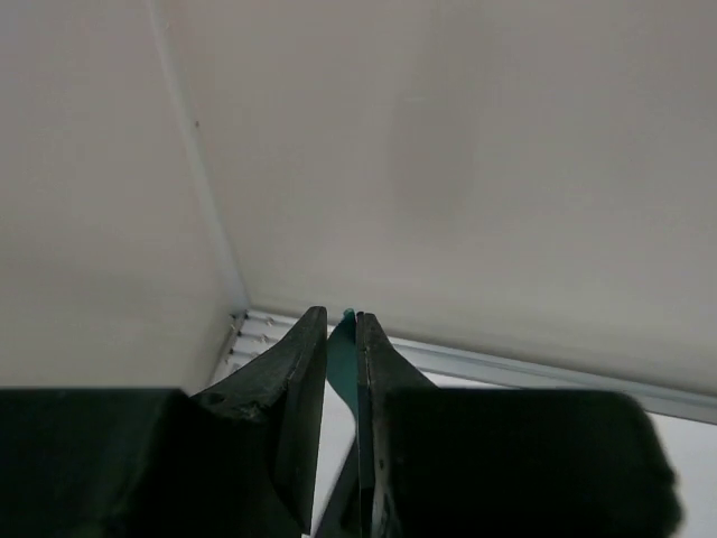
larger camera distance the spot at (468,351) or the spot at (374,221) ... The spot at (468,351).
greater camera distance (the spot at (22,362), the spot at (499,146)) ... The spot at (499,146).
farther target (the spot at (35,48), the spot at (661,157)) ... The spot at (661,157).
